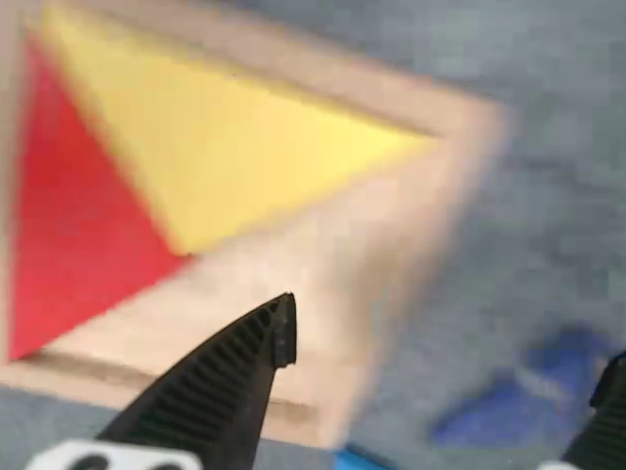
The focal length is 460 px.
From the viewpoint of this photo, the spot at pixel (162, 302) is 147 millimeters away.
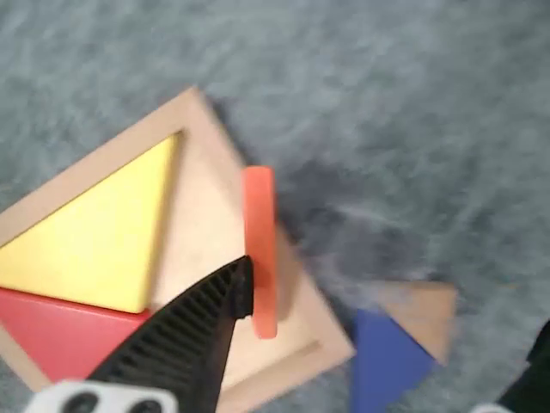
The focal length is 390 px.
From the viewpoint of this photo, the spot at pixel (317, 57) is 137 millimeters away.
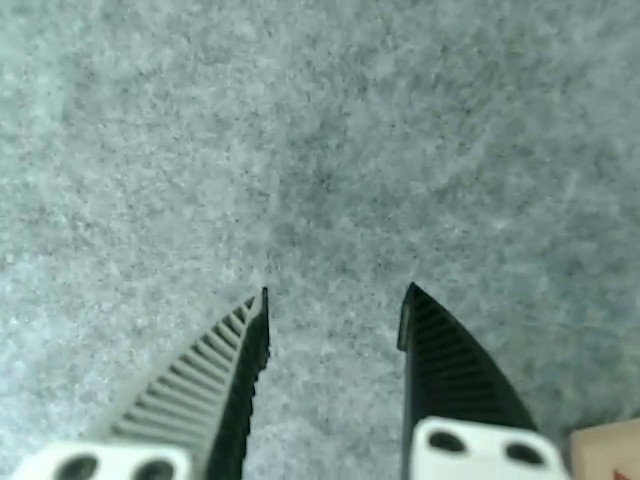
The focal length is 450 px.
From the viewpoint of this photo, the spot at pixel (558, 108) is 115 millimeters away.
